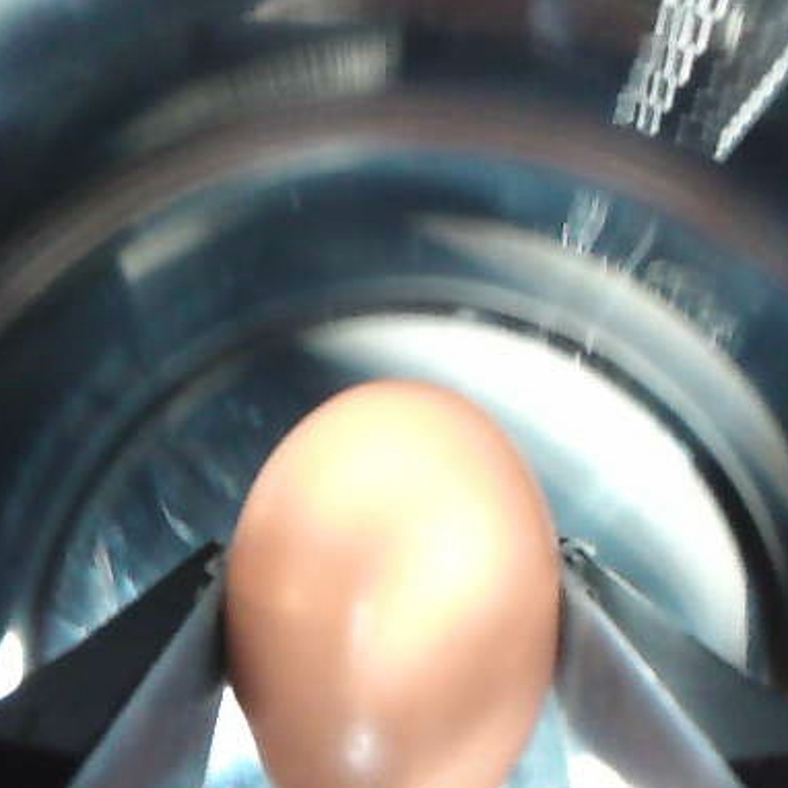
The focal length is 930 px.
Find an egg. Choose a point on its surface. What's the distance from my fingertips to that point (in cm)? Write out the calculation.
Where the fingertips would meet: at (409, 607), depth: about 12.3 cm
Egg: at (392, 574), depth: about 10.1 cm
Ahead = object depth - fingertip depth = 10.1 - 12.3 = -2.2 cm
Right of the fingertips: about -0.2 cm
Down from the fingertips: about -0.9 cm
Total distance = sqrt(ahead^2 + right^2 + down^2) = sqrt((-2.2)^2 + (-0.2)^2 + (-0.9)^2) = 2.4 cm
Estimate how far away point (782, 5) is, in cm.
11.2
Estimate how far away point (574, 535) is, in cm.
18.0
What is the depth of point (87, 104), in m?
0.131
